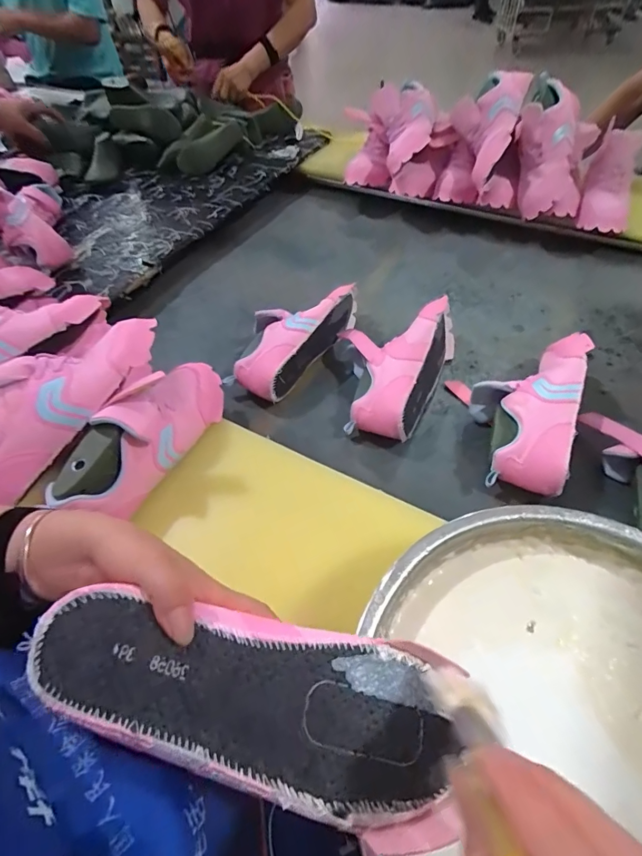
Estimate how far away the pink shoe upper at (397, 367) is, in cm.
63.9
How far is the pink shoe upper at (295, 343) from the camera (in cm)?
69.0
